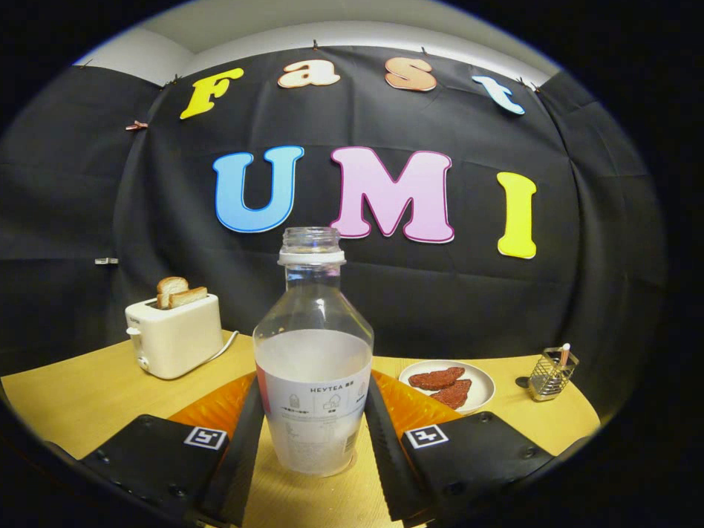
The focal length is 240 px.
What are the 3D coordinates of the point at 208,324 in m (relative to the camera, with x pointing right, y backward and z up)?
(-0.311, -0.450, -0.153)

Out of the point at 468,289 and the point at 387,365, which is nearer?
the point at 387,365

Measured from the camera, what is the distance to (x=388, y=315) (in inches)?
26.19

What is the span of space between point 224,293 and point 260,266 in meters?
0.17

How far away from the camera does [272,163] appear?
2.172 ft

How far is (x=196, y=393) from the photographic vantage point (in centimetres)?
31.1

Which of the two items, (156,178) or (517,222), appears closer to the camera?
(517,222)

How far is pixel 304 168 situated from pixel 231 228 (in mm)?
311

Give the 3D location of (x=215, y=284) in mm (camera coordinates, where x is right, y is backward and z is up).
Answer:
(-444, -706, -76)

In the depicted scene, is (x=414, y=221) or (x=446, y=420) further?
(x=414, y=221)

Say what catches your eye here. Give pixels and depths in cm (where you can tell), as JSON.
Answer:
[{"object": "wooden table", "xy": [82, 397]}, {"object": "wire rack", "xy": [551, 373]}, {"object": "white plate", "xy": [482, 379], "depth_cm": 39.6}, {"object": "cream toaster", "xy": [174, 336], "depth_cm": 34.8}]

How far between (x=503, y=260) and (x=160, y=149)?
53.78 inches

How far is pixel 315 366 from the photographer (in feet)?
0.30

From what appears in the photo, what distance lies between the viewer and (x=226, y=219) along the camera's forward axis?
0.69m

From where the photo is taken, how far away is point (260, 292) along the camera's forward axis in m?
0.69

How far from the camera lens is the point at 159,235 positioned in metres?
0.72

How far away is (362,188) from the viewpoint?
0.65 m

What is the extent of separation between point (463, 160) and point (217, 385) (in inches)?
35.00
